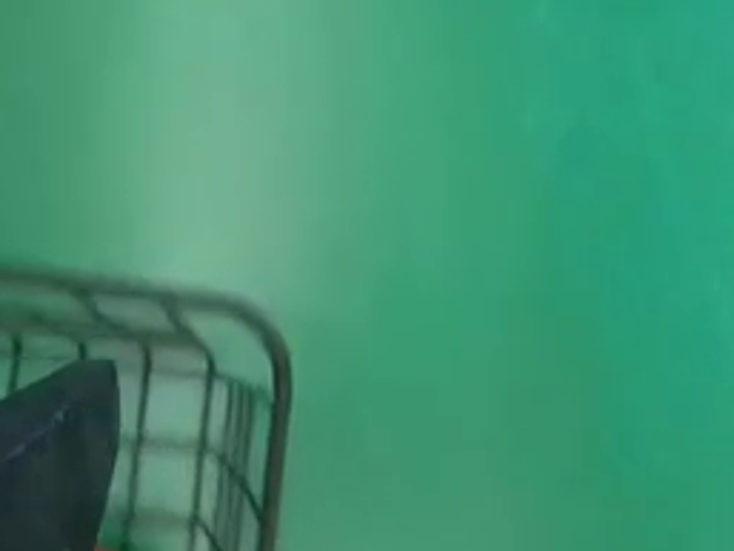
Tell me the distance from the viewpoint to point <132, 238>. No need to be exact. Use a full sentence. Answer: In this image, the depth of point <132, 238> is roughly 15 in.
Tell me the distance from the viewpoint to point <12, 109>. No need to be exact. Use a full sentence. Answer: In this image, the depth of point <12, 109> is roughly 15 in.
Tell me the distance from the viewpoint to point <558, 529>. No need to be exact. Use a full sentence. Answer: In this image, the depth of point <558, 529> is roughly 15 in.
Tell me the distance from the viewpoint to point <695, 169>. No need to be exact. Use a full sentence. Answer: In this image, the depth of point <695, 169> is roughly 15 in.
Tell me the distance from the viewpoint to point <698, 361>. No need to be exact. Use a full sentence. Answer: In this image, the depth of point <698, 361> is roughly 15 in.
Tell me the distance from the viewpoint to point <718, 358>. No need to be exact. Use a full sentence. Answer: In this image, the depth of point <718, 358> is roughly 15 in.
